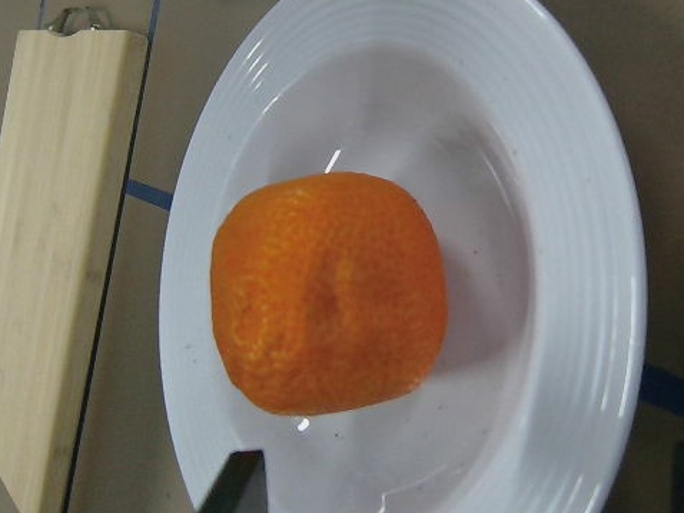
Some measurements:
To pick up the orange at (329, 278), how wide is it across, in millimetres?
67 millimetres
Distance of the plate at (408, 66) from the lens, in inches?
8.3 inches
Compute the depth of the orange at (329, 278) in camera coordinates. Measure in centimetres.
17.1 centimetres
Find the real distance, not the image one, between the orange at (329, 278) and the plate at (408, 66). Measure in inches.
3.1 inches
